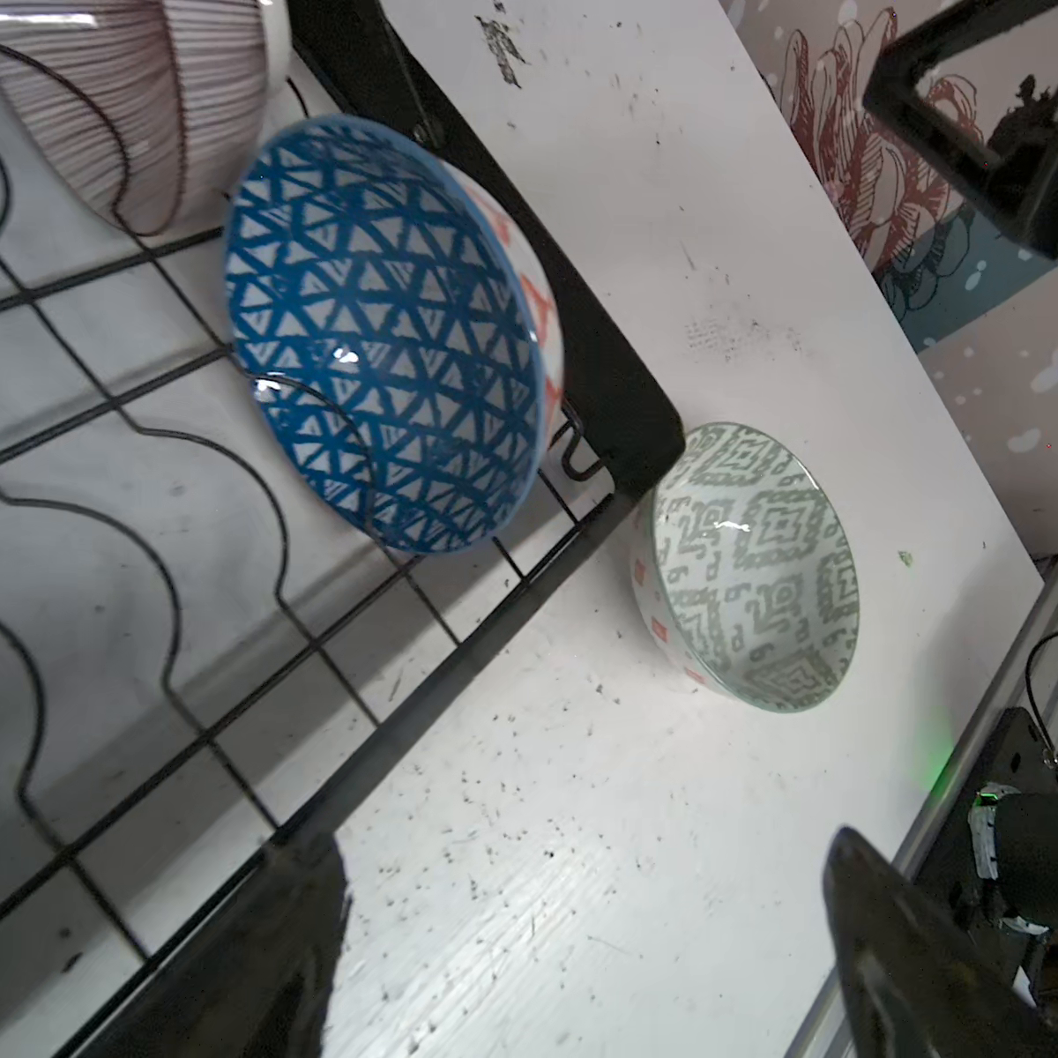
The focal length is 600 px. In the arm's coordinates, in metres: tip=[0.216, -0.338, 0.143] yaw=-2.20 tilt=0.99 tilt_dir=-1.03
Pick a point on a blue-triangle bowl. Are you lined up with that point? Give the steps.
Blue-triangle bowl: at (380, 337)
Where the gripper would land if lowered straight down: (377, 828)
Error right in the picture: about -0.026 m
Error up in the picture: about 0.154 m
Picture right, in the arm's axes = (cos(yaw), sin(yaw)) = (cos(-2.20), sin(-2.20)) = (-0.589, -0.808)
Picture up, in the arm's axes = (-sin(yaw), cos(yaw)) = (0.808, -0.589)
Move = error right * picture right + error up * picture up = -0.026 * (-0.589, -0.808) + 0.154 * (0.808, -0.589) = (0.140, -0.070) m
New position = tip + move = (0.216, -0.338) + (0.140, -0.070) = (0.356, -0.408) m
Length of the move = sqrt(0.140^2 + (-0.070)^2) = 0.157 m
Lined up (within 0.02 m)? 0.157 >= 0.02, so no
